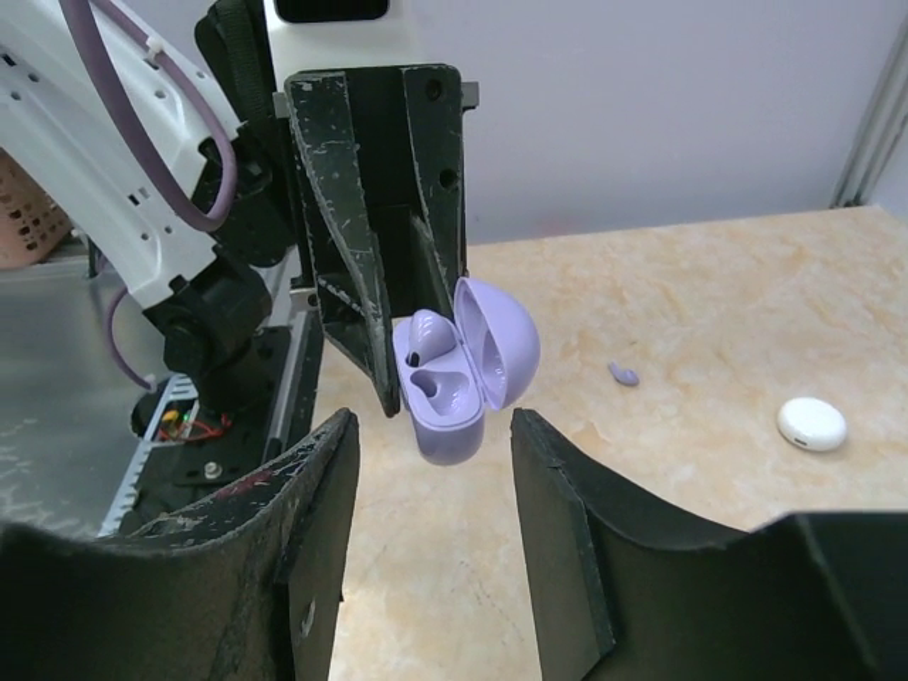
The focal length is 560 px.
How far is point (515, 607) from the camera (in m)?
0.372
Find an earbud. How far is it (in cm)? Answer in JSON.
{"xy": [433, 339], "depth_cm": 16.4}
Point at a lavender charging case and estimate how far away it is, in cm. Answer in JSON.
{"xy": [493, 362], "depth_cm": 15.2}
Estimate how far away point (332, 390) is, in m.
0.539
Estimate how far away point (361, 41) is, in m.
0.206
